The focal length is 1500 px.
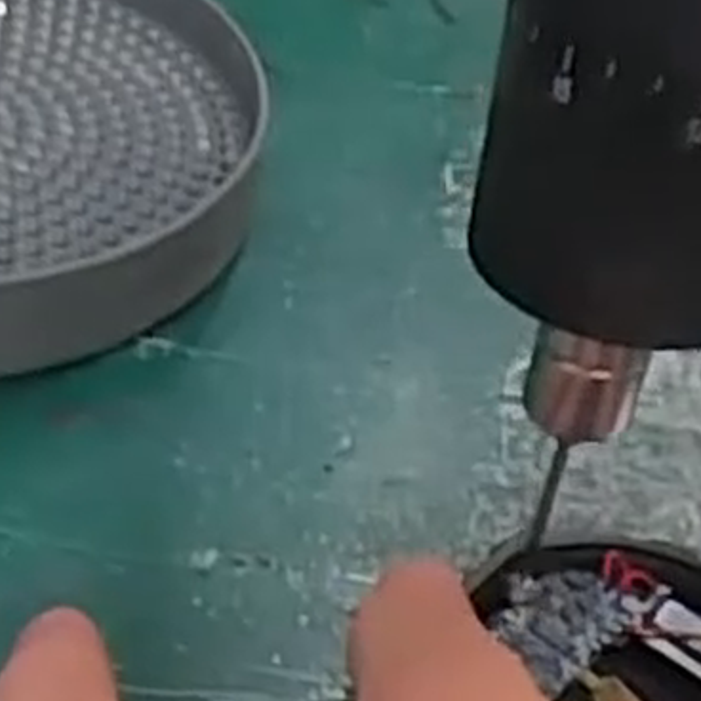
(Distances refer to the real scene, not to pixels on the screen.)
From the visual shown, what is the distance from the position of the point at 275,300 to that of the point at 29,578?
7.1 centimetres

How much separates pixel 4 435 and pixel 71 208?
0.151ft

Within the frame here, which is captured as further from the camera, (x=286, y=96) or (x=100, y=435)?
(x=286, y=96)

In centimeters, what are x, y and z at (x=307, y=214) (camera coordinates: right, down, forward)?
(-0.8, -2.4, 26.8)

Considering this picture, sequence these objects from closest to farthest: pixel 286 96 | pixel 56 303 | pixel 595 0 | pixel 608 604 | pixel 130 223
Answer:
pixel 595 0 < pixel 608 604 < pixel 56 303 < pixel 130 223 < pixel 286 96

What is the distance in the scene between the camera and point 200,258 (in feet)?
0.779

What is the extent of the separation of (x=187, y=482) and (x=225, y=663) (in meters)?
0.032

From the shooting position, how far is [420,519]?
0.215 meters

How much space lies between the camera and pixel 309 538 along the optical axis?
20.9 centimetres

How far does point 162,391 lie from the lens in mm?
228

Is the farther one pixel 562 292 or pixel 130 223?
pixel 130 223

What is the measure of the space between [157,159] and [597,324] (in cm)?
12.6

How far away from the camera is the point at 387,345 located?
0.803 feet

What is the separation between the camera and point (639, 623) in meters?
0.198

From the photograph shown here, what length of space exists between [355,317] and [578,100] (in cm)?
11.0

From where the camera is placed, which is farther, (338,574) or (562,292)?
(338,574)

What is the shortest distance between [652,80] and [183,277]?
112mm

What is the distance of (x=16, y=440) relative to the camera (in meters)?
0.217

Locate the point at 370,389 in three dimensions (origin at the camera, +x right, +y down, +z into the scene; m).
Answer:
(0.003, 0.006, 0.235)

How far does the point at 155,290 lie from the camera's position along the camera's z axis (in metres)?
0.231

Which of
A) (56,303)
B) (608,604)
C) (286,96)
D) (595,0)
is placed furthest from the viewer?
(286,96)

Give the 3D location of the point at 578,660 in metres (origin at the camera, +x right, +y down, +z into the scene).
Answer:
(0.029, 0.039, 0.191)

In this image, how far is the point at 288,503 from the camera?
8.43 inches
